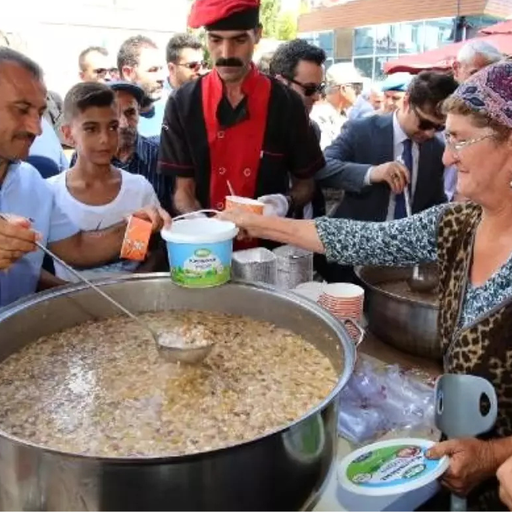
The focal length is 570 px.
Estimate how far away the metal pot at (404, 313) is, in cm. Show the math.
Opposite edges: (406, 266), (406, 352)
Real size: about 28.2 cm
Size in pixels = 352 - 266 = 86 px
Distance from the camera = focal length * real size / size in pixels = 570 * 28.2 / 86 = 186.9 cm
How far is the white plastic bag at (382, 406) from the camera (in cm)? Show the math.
Opposite edges: (339, 400), (434, 400)
Real size: about 26.3 cm
Size in pixels = 434 - 339 = 95 px
Distance from the camera = focal length * real size / size in pixels = 570 * 26.3 / 95 = 157.8 cm
